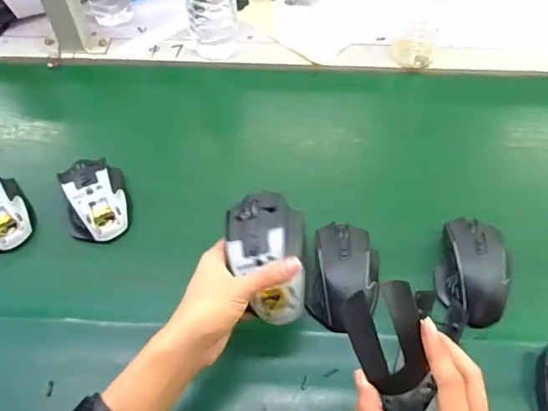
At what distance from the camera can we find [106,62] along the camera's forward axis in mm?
767

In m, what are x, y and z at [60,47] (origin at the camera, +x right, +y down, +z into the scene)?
(-0.319, -0.236, 0.760)

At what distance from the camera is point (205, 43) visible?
754 millimetres

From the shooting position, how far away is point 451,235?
1.780 ft

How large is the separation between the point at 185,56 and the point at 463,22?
0.438 metres

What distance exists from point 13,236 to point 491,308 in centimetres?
51.7

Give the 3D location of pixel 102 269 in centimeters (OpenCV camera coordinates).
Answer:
(-19.1, 7.1, 56.7)

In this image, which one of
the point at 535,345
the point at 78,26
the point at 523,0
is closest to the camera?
the point at 535,345

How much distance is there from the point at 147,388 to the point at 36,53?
1.892 feet

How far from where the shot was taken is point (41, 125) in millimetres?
690

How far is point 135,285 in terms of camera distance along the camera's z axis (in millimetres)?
558

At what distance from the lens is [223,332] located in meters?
0.408

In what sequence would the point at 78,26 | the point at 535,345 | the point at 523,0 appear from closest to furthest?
the point at 535,345
the point at 78,26
the point at 523,0

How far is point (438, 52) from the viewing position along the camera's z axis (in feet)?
2.541

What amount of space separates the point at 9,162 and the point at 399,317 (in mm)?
547

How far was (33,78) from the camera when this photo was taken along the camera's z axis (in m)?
0.803

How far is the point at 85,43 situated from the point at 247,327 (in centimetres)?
50.0

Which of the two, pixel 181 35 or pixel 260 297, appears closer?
pixel 260 297

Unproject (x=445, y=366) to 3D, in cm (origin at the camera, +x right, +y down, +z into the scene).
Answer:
(11.1, 10.4, 32.9)

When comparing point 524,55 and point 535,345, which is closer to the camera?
point 535,345

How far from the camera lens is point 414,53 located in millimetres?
721

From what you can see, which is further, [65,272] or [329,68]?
[329,68]

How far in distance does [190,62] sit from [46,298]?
39.2cm
